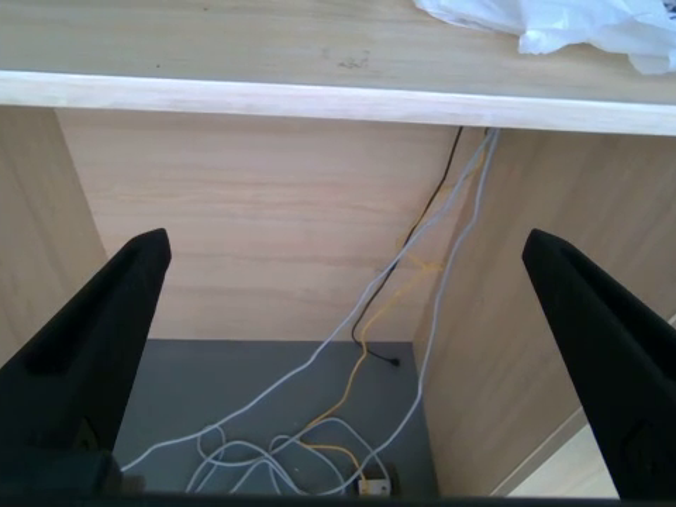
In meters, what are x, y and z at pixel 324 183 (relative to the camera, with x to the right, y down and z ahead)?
(-0.028, -0.127, 0.864)

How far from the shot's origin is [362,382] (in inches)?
45.22

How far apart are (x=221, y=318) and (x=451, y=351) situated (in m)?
0.550

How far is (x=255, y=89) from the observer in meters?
0.253

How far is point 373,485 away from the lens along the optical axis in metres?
1.009

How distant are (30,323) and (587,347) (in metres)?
0.774

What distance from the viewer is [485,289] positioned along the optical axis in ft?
2.723

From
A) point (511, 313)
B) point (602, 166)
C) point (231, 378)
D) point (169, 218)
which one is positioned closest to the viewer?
point (602, 166)

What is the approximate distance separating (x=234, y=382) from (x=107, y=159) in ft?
1.939

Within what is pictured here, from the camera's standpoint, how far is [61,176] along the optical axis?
29.93 inches

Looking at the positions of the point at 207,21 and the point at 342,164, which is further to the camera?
the point at 342,164

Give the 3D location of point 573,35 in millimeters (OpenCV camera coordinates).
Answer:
(138, -128, 283)

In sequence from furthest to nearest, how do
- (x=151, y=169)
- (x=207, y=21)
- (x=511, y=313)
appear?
(x=151, y=169), (x=511, y=313), (x=207, y=21)

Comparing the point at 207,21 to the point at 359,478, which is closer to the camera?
the point at 207,21

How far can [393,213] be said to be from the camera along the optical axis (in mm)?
921

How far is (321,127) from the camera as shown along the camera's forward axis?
781mm

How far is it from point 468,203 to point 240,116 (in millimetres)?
436

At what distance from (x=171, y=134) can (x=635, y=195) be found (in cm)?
66.7

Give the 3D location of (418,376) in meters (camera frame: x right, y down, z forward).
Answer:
(0.197, 0.309, 1.169)

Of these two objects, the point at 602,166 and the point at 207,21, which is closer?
the point at 207,21

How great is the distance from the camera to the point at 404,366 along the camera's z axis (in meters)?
1.182

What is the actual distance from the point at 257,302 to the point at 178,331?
9.52 inches

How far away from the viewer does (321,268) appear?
102.5 cm
